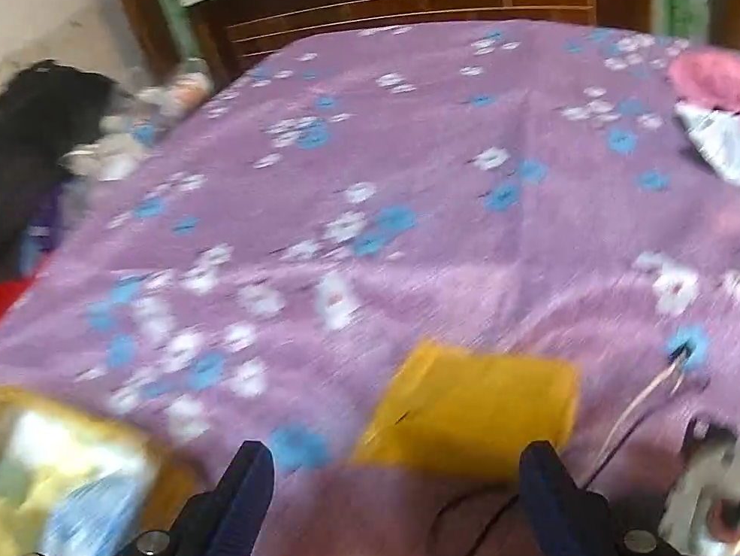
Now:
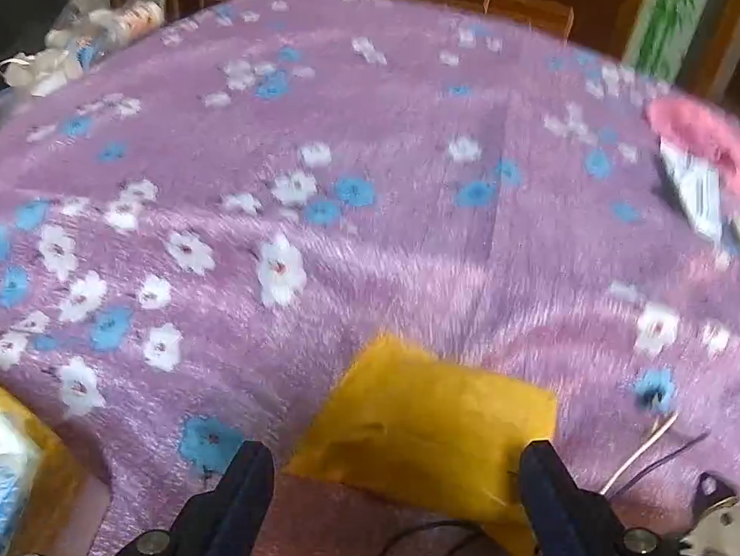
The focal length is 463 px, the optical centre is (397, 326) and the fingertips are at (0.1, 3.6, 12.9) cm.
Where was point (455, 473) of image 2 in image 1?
[492, 449]
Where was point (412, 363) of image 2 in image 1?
[447, 361]
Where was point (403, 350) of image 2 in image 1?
[439, 352]
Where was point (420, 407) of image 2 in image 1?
[456, 398]
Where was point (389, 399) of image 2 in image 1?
[429, 395]
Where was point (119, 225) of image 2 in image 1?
[200, 288]
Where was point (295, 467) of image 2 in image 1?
[356, 458]
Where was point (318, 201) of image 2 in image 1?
[366, 234]
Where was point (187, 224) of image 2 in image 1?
[254, 278]
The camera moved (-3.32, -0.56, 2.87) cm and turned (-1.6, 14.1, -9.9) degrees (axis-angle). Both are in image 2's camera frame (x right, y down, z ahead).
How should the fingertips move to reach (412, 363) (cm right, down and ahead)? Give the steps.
In image 1: (447, 361)
Lens distortion: small
Corrected for the turn = (447, 361) rotated by (1.6, -14.1, 9.9) degrees = (327, 346)
Shift in x = 327 - 412 = -85 px
Pixels from centre = 327 - 397 = -70 px
Depth = (focal length × move right - pixels from centre × move ahead) / shift = (463 × (-3.32) - (-70) × 2.87) / (-85) = (-1537.16 - (-200.9)) / (-85) = -1336.26 / (-85) = 15.7 cm
Right of the camera = (x - centre x) × depth / focal length = (412 - 397) × 15.7 / 463 = 0.5 cm
Down from the camera = (y - centre y) × depth / focal length = (363 - 326) × 15.7 / 463 = 1.3 cm
From the fingertips = (right, down, depth) - fingertips = (0.5, 1.3, 15.7) - (0.1, 3.6, 12.9) = (0.4, -2.3, 2.8) cm
Between the fingers? no
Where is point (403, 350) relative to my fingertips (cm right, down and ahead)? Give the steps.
In image 1: (439, 352)
Lens distortion: small
Corrected for the turn = (439, 352) rotated by (1.6, -14.1, 9.9) degrees = (321, 336)
Shift in x = 321 - 403 = -82 px
Pixels from centre = 321 - 397 = -76 px
Depth = (focal length × move right - pixels from centre × move ahead) / shift = (463 × (-3.32) - (-76) × 2.87) / (-82) = (-1537.16 - (-218.12)) / (-82) = -1319.04 / (-82) = 16.1 cm
Right of the camera = (x - centre x) × depth / focal length = (403 - 397) × 16.1 / 463 = 0.2 cm
Down from the camera = (y - centre y) × depth / focal length = (350 - 326) × 16.1 / 463 = 0.8 cm
From the fingertips = (right, down, depth) - fingertips = (0.2, 0.8, 16.1) - (0.1, 3.6, 12.9) = (0.1, -2.8, 3.2) cm
Between the fingers? no
